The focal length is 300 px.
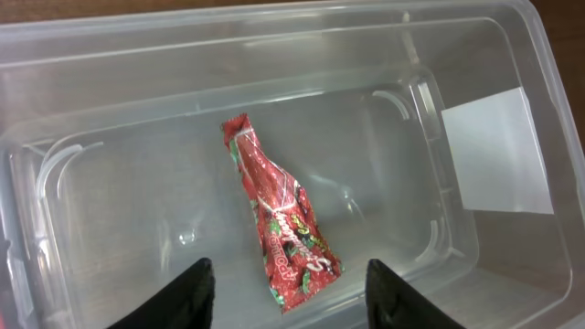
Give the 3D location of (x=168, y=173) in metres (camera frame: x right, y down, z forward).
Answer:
(-0.082, 0.007, 0.199)

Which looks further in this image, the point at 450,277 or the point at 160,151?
the point at 450,277

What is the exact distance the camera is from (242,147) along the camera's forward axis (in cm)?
19.4

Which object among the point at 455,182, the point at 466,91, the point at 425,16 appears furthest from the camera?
the point at 455,182

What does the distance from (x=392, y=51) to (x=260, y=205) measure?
136 millimetres

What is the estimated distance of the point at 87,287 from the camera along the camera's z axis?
0.179 m

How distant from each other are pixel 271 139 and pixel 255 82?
4.2 cm

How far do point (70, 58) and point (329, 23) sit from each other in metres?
0.112

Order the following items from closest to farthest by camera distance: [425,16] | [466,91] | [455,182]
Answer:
[425,16]
[466,91]
[455,182]

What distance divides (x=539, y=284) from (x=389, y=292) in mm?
181

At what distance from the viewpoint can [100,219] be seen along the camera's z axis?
7.29 inches

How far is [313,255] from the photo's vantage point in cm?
20.8

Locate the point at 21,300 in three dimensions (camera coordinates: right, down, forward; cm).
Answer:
(-15.1, 7.7, 16.6)

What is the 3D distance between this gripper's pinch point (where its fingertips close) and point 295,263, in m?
0.109

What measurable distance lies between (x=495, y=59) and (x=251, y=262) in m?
0.208

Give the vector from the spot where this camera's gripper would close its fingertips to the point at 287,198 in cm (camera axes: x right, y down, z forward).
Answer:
(-0.1, -1.1, 11.0)

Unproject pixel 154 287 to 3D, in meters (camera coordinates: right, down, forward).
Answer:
(-0.088, 0.080, 0.190)

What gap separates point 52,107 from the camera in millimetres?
161

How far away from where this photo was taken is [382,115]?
24.6cm

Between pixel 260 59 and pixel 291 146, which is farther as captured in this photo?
pixel 291 146

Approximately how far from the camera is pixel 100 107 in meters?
0.181

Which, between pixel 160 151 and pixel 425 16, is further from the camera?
pixel 160 151

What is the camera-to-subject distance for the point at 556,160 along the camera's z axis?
17.2cm

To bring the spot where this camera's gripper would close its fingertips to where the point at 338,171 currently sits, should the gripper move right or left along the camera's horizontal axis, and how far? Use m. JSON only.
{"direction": "right", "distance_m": 0.038}

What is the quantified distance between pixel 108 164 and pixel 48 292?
0.081 m

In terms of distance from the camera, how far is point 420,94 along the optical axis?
9.62 inches

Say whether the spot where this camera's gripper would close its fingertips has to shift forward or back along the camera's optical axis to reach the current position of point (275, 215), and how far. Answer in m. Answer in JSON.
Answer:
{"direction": "forward", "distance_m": 0.105}
